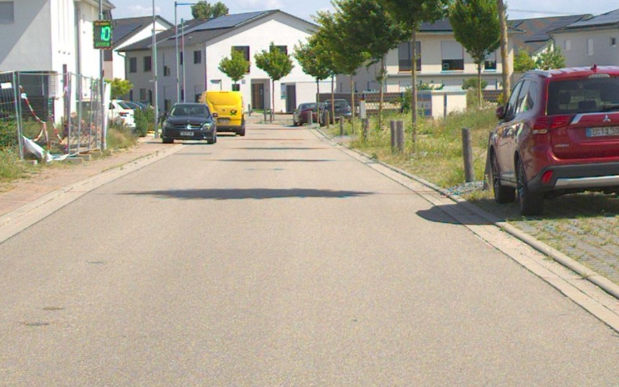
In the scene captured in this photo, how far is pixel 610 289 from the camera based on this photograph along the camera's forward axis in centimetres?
1668

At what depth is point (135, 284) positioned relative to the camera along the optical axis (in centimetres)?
1704

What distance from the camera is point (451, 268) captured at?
18.4 m

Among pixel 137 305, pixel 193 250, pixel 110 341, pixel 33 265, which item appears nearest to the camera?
pixel 110 341

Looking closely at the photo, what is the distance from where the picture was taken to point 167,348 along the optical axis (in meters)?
13.0

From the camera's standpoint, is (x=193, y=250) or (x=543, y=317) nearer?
(x=543, y=317)

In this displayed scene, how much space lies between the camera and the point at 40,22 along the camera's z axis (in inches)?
3067

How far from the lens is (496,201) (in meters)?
27.9

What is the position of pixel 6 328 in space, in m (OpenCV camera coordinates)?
(-1.92, 0.85, 13.96)

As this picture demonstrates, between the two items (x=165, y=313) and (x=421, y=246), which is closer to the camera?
(x=165, y=313)

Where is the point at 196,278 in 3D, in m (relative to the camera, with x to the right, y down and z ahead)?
(-0.91, 0.67, 17.61)

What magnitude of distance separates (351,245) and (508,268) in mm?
3145

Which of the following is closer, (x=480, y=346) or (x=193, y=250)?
(x=480, y=346)

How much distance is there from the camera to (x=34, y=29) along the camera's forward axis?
256 ft

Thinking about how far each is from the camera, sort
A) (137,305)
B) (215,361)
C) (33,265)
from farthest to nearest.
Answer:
(33,265)
(137,305)
(215,361)

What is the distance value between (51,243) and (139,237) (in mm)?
1224

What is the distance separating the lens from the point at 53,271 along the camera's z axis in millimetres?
18338

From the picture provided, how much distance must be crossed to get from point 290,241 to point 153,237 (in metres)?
1.59

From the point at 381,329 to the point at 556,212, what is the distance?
1105 cm

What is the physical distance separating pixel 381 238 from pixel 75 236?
10.2 ft

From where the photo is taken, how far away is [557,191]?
24.6 meters

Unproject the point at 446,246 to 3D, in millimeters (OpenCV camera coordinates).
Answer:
(1300, 504, 20710)

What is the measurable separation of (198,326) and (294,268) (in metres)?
4.38
